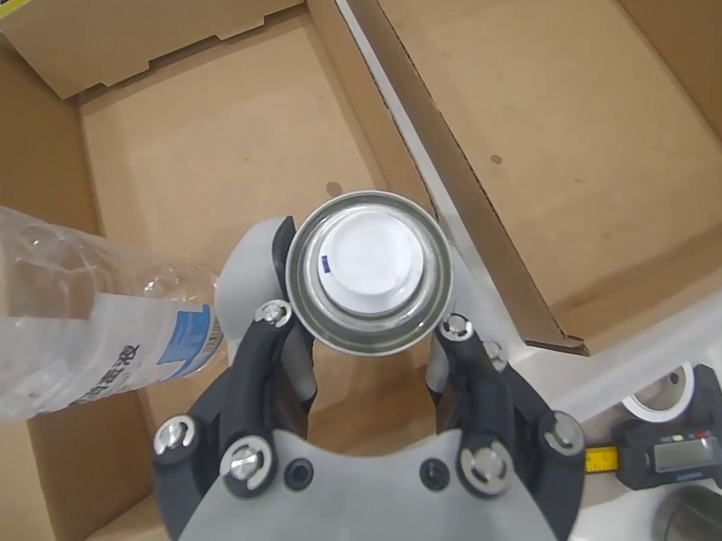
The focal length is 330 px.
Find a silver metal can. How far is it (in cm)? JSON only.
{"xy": [368, 264], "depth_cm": 9.3}
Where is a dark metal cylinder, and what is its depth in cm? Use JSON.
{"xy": [687, 527], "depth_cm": 15.1}
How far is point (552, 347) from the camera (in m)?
0.155
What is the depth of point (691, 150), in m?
0.214
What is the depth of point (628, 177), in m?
0.213
